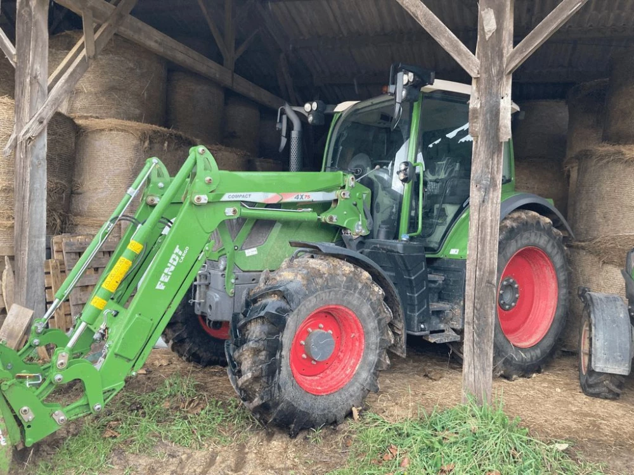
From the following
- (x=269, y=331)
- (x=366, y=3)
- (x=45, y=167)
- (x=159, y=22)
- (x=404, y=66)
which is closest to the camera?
(x=269, y=331)

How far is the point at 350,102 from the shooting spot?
409 cm

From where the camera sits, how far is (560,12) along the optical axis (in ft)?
8.93

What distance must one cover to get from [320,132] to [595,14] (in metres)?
3.04

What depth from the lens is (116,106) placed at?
527 centimetres

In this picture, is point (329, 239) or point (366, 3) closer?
point (329, 239)

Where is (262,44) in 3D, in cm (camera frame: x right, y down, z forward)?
(-81, -287, 769)

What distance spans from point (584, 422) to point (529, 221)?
1.51m

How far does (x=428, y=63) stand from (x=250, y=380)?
5.31 metres

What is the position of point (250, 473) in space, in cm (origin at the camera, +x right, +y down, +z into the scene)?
(-33, 117, 258)

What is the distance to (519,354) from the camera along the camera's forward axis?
13.0 ft

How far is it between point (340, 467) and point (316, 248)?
1.23m

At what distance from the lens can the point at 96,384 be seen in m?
2.56

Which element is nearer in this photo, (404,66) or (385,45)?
(404,66)

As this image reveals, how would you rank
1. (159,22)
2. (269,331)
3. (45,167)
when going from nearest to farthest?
1. (269,331)
2. (45,167)
3. (159,22)

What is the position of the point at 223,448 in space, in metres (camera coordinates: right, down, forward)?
(-0.51, 1.14, 2.82)

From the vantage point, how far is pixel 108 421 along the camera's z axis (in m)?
3.04

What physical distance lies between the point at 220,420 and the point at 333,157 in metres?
2.17

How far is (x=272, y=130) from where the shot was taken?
8031 mm

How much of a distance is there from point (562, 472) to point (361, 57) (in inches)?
225

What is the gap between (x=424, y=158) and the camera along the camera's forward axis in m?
3.82

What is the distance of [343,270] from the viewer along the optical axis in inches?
121

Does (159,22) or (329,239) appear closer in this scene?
(329,239)
